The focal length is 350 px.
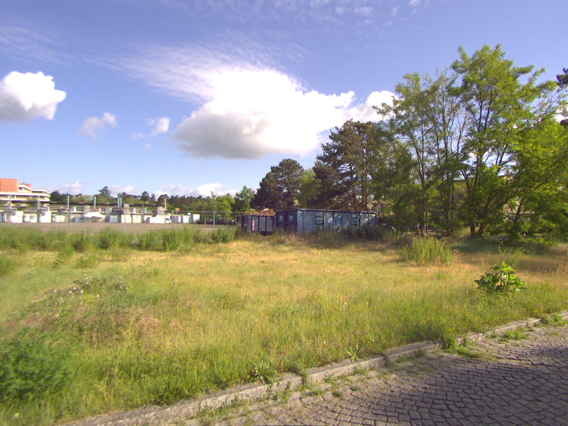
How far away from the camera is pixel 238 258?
12255 mm

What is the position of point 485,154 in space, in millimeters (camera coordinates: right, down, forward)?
(10635, -2950, 18176)

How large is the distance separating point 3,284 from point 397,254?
426 inches

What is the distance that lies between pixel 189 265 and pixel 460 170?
15.4m

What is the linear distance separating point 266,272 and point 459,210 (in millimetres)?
12995

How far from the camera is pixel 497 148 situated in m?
17.0

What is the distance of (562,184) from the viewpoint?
15017 mm

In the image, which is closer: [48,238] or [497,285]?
[497,285]

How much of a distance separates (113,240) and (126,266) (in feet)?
17.9

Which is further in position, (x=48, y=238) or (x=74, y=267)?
(x=48, y=238)

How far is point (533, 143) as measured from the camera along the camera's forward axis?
48.9 ft

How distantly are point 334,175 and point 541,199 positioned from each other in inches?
1722

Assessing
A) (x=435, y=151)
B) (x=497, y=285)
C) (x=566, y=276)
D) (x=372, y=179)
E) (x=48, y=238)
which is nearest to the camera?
(x=497, y=285)

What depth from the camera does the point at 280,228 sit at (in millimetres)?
18541

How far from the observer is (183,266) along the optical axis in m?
9.38

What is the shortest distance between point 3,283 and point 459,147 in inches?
714

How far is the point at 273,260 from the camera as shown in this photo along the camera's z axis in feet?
38.4

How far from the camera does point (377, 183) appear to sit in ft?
71.6

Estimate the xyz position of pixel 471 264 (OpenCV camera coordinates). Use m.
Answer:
(5.79, 1.52, 10.58)

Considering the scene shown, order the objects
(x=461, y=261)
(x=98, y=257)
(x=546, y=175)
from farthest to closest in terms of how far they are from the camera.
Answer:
(x=546, y=175) > (x=461, y=261) > (x=98, y=257)

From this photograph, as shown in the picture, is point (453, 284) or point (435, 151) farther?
point (435, 151)

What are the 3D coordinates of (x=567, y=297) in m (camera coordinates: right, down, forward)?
(5.22, 1.49, 6.28)

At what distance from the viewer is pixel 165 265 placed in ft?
31.8
